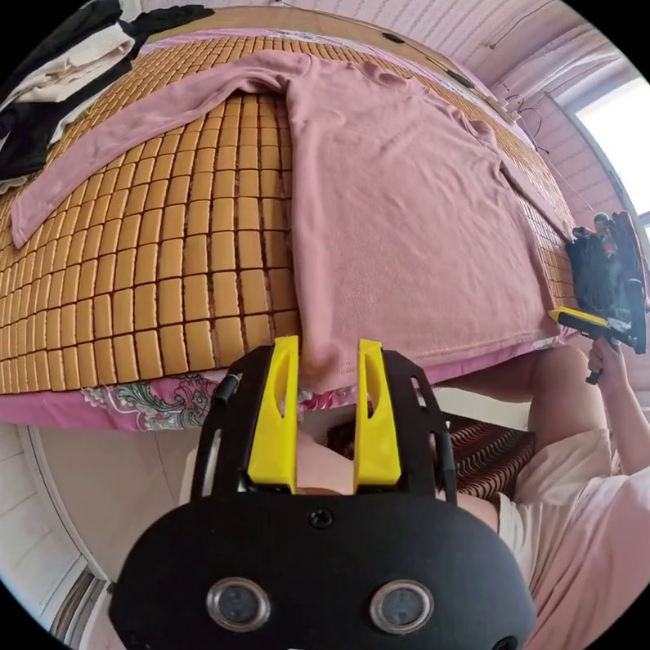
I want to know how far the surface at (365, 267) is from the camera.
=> Around 206 millimetres
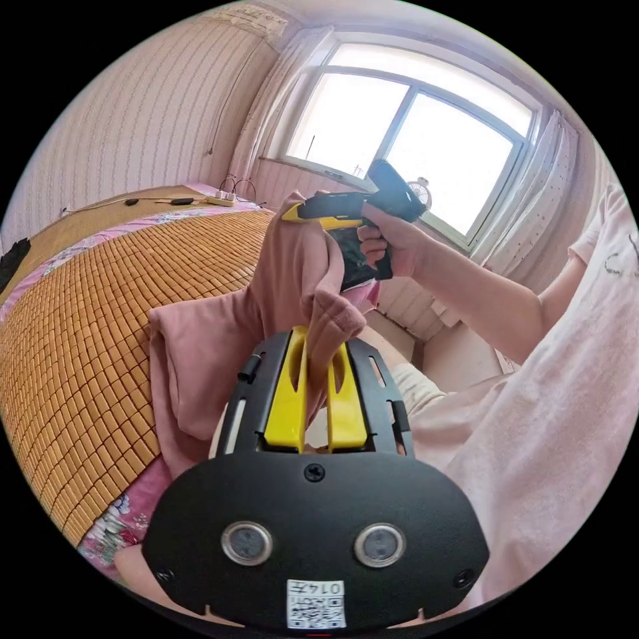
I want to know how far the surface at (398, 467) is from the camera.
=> Around 46 millimetres
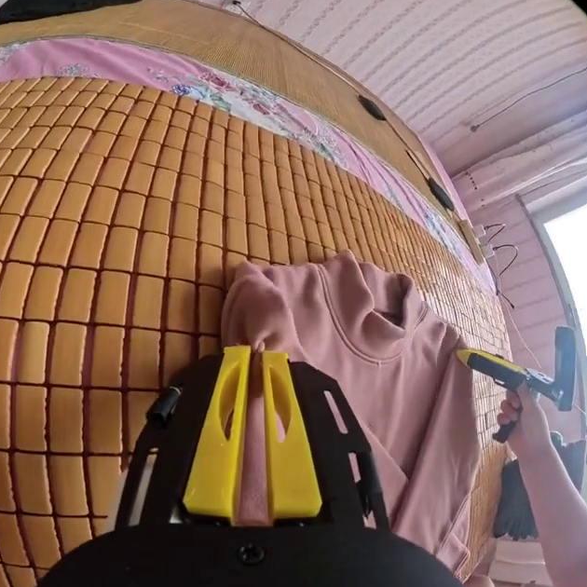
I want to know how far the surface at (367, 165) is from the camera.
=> Around 519 millimetres
